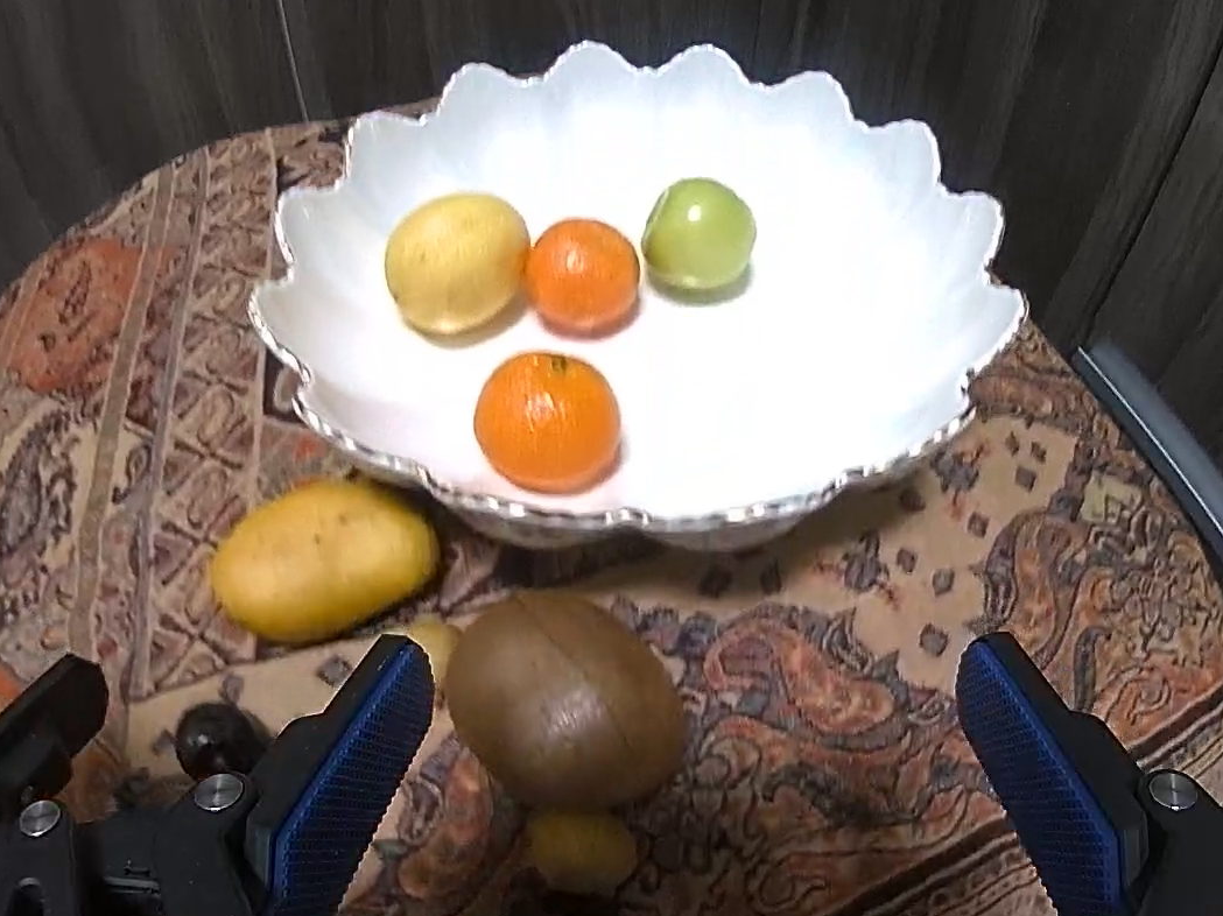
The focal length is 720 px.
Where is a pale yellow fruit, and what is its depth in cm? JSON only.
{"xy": [455, 263], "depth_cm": 25.1}
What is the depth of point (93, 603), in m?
0.196
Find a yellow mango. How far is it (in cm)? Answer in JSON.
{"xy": [323, 562], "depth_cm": 19.5}
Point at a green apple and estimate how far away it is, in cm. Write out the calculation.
Pixel: (701, 237)
Opposite edges: (687, 295), (711, 179)
Apparent size = sqrt((711 - 687)^2 + (295 - 179)^2) = 118 px
True size ≈ 4.9 cm
Depth = focal length * true size / apparent size = 720 * 4.9 / 118 = 29.9 cm
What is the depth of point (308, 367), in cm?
20.7
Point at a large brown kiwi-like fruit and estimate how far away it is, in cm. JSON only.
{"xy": [564, 697], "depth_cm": 15.6}
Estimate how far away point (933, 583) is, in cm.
23.2
